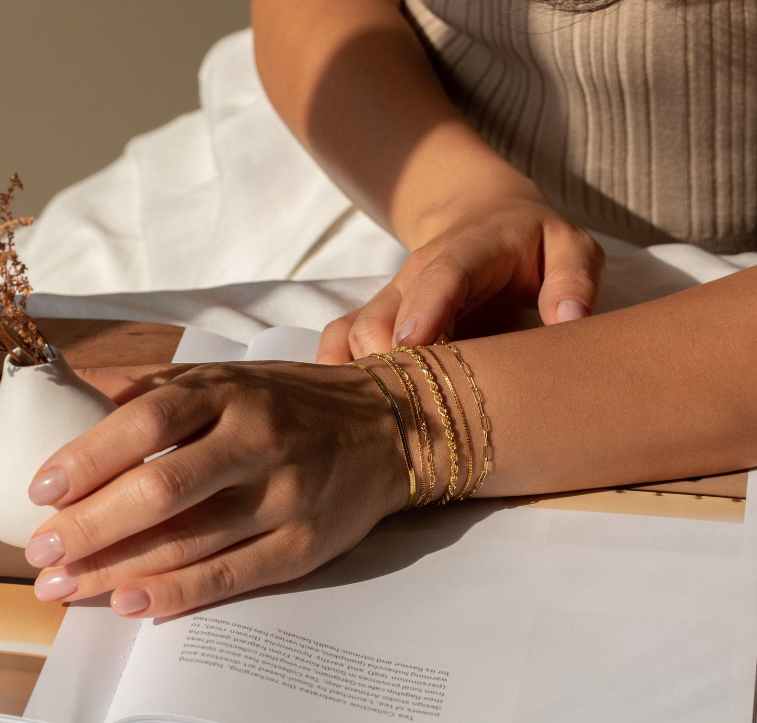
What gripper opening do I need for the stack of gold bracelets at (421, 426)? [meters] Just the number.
0.033
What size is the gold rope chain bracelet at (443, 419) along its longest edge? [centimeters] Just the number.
6.0
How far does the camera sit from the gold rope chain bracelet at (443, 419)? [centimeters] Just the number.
49.8
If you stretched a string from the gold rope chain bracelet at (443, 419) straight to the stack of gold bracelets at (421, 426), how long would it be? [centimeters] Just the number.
1.0
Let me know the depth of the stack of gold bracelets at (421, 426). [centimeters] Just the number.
49.5
